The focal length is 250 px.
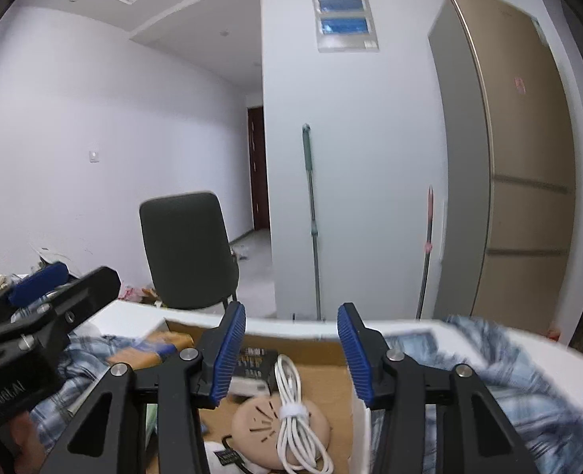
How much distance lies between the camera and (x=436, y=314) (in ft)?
3.80

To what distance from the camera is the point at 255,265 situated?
2802 mm

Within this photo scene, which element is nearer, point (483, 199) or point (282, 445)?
point (282, 445)

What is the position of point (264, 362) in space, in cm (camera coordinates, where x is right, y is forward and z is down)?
(-2.7, 21.8, 12.4)

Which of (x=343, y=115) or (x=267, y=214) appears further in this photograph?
(x=267, y=214)

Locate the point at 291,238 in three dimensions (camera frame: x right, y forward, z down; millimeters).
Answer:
(1, 1336, 10)

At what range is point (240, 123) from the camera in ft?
11.97

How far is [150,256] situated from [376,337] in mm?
1075

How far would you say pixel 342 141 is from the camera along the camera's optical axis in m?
1.15

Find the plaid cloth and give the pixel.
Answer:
[508, 377]

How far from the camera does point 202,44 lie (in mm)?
1850

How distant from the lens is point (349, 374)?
0.23 m

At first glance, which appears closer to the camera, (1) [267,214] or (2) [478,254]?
(2) [478,254]

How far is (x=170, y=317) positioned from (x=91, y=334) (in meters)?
0.15

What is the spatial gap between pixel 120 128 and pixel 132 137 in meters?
0.16

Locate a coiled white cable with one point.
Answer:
(297, 420)

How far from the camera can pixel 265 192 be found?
13.433ft

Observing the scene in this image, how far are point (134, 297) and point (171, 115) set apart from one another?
1.82 m

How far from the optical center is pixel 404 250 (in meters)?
1.19
